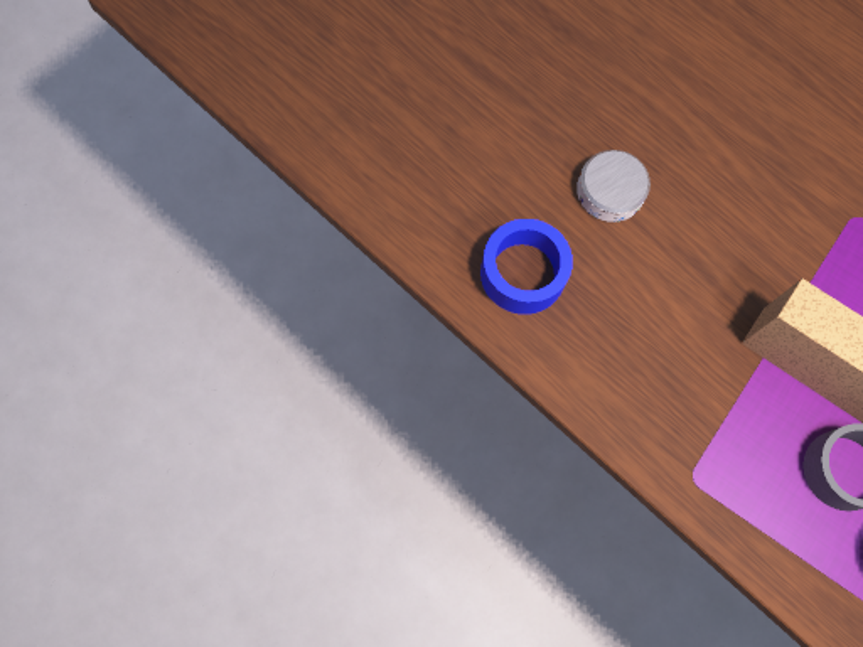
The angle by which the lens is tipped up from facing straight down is 17°.
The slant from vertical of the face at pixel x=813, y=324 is 90°.
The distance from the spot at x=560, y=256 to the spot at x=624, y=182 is 13.3 cm.
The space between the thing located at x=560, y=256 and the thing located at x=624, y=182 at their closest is 6.3 cm.
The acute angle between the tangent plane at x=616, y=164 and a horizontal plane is 0°.
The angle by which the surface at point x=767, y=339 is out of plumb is 0°.
